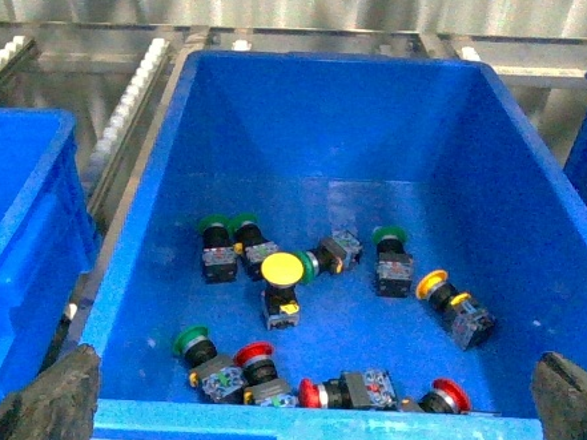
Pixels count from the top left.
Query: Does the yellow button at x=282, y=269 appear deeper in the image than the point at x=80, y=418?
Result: yes
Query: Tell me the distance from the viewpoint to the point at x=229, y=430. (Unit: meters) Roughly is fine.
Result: 0.27 m
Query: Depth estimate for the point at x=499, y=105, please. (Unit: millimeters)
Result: 591 mm
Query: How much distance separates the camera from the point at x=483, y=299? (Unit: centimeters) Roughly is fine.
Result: 58 cm
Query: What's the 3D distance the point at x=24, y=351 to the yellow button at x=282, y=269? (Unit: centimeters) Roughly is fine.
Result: 25 cm
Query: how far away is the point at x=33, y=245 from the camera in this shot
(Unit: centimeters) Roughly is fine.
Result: 42 cm
